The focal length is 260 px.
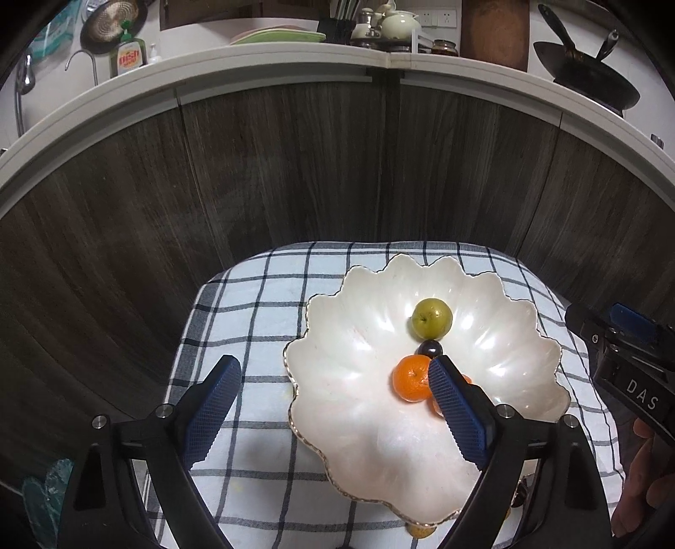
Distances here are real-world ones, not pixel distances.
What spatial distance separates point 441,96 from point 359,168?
10.20 inches

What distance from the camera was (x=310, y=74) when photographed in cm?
34.0

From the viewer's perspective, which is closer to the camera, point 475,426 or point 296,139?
point 475,426

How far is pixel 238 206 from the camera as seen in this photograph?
40.8cm

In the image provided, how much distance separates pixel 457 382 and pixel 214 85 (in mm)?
426

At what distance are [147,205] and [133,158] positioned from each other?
0.254 ft

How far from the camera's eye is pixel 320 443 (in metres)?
0.175

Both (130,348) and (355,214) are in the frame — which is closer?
(130,348)

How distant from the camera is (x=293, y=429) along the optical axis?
0.541 ft

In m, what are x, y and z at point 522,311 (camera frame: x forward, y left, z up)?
(0.247, -0.225, -0.029)

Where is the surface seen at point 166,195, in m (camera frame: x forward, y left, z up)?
(0.306, 0.246, 0.135)

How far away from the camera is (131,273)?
1.045ft

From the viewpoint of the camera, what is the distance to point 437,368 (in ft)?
0.328

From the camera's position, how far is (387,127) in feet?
1.723

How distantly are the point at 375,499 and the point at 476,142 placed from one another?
55.8cm

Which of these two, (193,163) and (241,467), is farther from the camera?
(193,163)

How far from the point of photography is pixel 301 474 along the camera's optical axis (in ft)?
0.632

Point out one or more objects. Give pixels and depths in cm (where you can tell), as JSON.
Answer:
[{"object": "green fruit", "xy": [431, 318], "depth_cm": 26.4}, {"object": "white scalloped bowl", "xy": [359, 443], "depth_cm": 20.6}, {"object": "orange", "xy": [411, 378], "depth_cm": 22.2}, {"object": "small dark fruit", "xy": [430, 348], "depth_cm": 25.3}, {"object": "small yellowish fruit", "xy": [420, 531]}, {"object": "checked cloth", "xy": [253, 316], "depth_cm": 32.4}]
